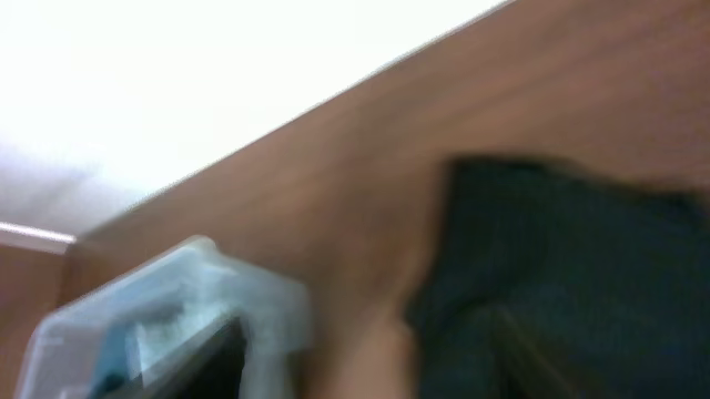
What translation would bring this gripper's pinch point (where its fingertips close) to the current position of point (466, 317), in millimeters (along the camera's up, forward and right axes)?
(-46, 148, 78)

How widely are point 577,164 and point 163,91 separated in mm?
472

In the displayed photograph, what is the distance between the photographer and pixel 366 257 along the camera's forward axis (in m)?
0.36

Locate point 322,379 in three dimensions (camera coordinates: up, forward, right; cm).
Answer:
(-17.9, 35.3, -2.9)

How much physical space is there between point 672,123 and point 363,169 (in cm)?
26.3

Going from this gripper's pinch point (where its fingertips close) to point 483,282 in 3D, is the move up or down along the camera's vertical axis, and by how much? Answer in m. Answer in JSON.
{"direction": "down", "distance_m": 0.022}

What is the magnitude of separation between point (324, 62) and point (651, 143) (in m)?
0.33

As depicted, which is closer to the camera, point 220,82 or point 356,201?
point 356,201

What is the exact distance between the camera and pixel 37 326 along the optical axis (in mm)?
854

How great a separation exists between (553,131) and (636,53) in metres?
0.08

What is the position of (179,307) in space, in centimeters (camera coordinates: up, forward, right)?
(-12.0, 39.2, -18.9)

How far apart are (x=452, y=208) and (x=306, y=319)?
0.678 feet

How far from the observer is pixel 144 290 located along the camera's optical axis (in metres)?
0.39

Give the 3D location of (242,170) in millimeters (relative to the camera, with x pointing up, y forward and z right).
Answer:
(43, 554, -168)

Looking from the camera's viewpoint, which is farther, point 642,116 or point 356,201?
point 356,201

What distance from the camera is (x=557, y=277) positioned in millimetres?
220

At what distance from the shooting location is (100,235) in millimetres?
847

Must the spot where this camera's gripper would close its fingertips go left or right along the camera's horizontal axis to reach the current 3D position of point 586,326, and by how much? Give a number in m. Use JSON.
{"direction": "right", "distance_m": 0.135}

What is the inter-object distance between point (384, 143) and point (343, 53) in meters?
0.12

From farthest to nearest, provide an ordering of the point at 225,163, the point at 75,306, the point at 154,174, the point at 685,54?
1. the point at 154,174
2. the point at 225,163
3. the point at 75,306
4. the point at 685,54

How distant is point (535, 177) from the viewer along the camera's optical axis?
0.797 ft

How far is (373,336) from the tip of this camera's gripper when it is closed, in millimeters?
257

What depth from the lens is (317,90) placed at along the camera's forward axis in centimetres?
47.1

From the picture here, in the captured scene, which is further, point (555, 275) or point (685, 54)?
point (685, 54)

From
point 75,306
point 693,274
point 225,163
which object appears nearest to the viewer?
point 693,274

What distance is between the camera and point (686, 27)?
257 mm

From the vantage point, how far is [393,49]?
411 mm
